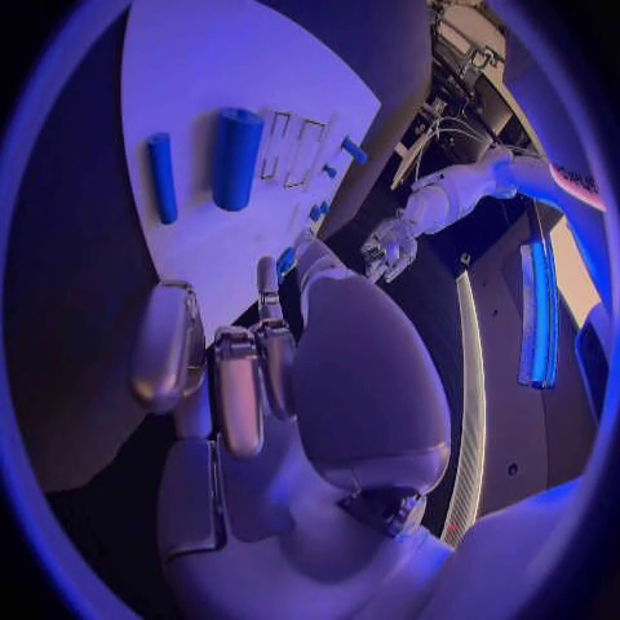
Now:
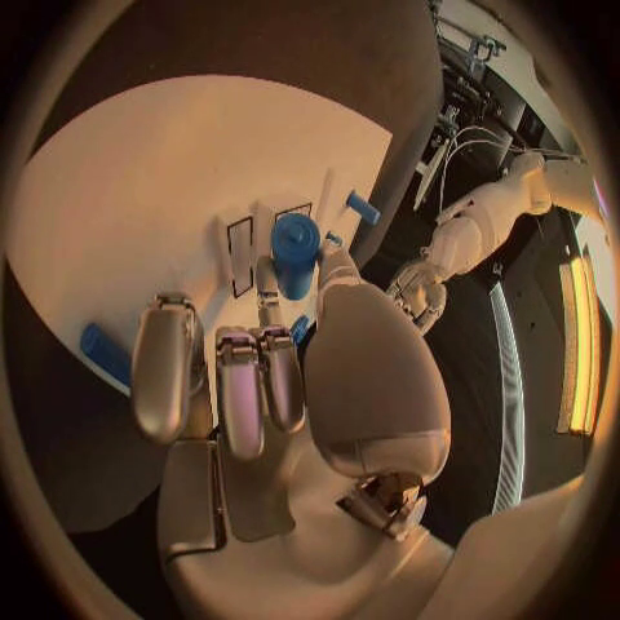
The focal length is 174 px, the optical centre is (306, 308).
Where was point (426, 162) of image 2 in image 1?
[407, 146]
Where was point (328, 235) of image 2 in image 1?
[325, 168]
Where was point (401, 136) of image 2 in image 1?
[388, 108]
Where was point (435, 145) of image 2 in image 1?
[418, 132]
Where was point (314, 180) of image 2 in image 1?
[323, 114]
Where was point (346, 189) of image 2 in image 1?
[342, 133]
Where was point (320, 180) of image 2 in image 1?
[327, 116]
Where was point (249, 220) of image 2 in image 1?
[286, 117]
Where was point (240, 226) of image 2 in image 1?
[280, 118]
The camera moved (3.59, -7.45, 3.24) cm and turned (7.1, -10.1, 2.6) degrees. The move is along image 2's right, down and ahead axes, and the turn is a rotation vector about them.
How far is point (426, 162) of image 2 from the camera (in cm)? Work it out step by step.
In image 1: (407, 146)
Lens distortion: too large to triangulate
Depth ≈ 104.4 cm
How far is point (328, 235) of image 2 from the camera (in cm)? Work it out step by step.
In image 1: (325, 168)
Lens distortion: too large to triangulate
Depth ≈ 21.8 cm
